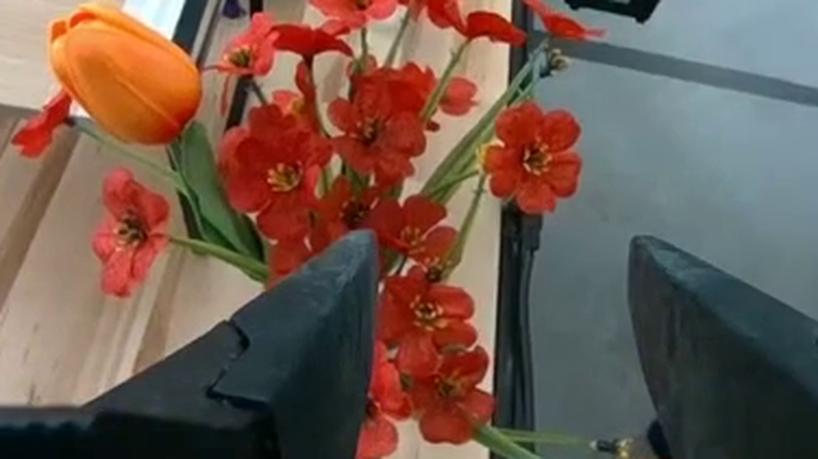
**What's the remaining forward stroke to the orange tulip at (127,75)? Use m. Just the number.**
0.091

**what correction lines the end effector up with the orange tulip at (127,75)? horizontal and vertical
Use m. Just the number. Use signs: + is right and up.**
[-0.099, 0.009]

